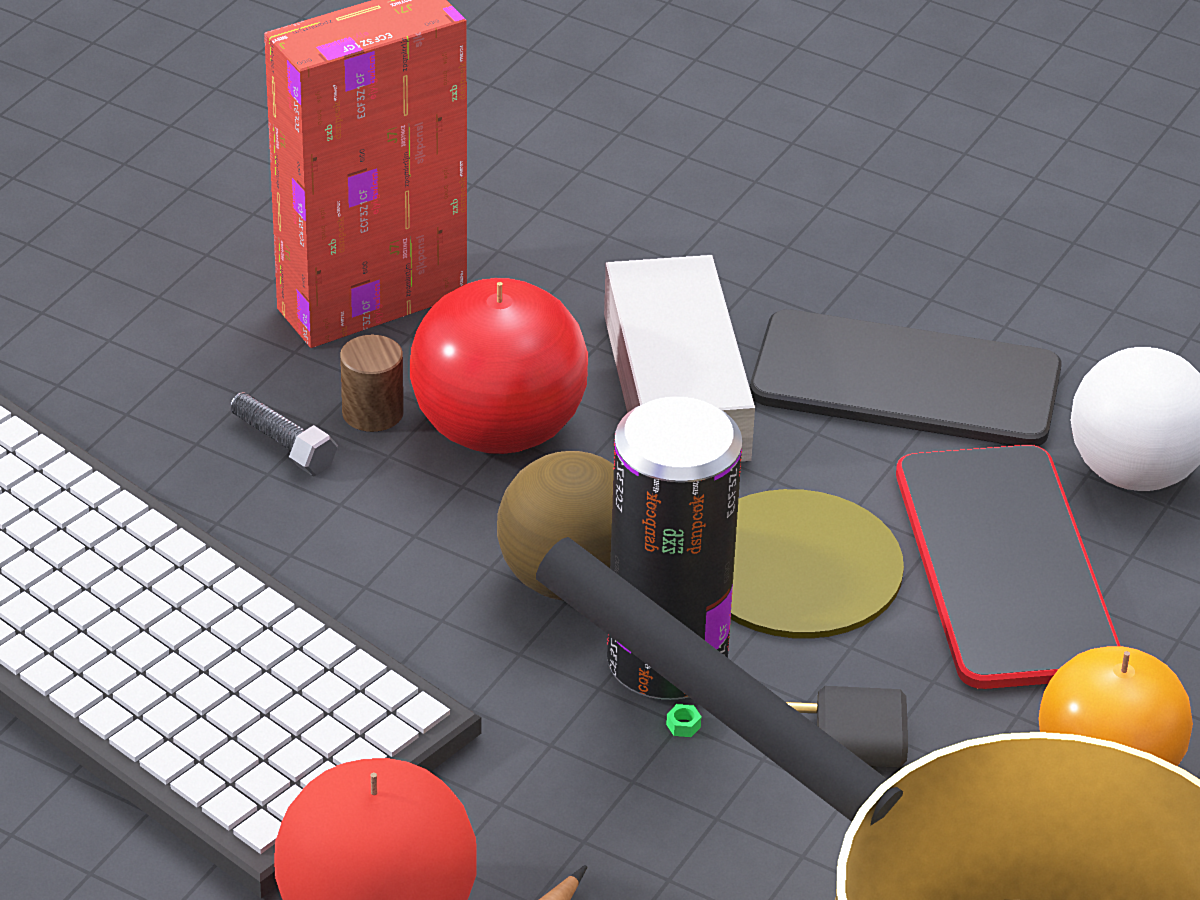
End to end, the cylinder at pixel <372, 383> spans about 0.05m.
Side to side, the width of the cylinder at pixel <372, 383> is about 0.03m.
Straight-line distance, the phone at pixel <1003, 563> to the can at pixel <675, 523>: 0.20m.
